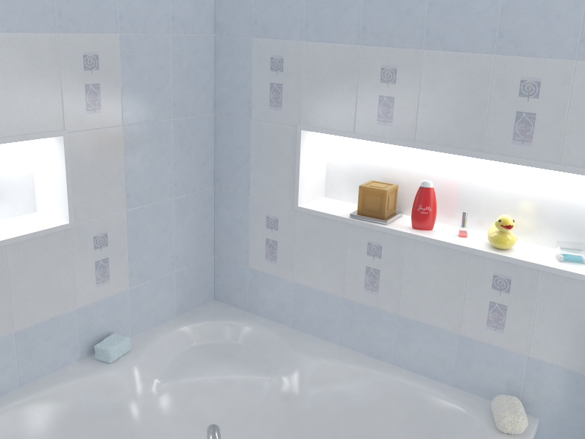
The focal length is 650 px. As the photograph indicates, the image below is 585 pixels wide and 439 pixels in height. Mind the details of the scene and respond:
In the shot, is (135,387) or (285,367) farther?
(285,367)

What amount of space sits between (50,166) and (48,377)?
0.77m

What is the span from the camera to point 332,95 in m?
2.49

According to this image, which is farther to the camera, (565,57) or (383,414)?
(383,414)

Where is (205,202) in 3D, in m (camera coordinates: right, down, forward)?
(-0.39, -0.08, 2.94)

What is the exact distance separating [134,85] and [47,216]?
0.59 meters

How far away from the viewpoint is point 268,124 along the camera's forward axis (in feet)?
8.88

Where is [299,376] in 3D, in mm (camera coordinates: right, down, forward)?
(27, 626, 2608)

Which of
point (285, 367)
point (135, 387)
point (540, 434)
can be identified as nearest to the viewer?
point (540, 434)

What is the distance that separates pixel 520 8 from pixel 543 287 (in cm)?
90

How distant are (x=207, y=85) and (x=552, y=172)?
144 centimetres

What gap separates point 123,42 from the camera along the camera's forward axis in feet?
7.90

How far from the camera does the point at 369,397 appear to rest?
253 cm

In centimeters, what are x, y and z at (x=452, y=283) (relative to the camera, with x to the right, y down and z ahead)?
(58, 23, 236)

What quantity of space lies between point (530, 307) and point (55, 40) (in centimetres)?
183

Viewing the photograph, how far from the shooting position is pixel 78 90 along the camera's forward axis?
7.54 feet

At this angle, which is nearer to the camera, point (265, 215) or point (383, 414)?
point (383, 414)

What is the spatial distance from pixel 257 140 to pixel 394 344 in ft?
3.32

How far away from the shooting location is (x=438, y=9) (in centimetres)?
217

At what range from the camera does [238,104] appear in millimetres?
2780

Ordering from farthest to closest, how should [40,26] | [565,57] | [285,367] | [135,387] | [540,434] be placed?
[285,367], [135,387], [540,434], [40,26], [565,57]

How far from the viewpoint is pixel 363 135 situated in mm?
2442

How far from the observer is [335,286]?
2.68 m
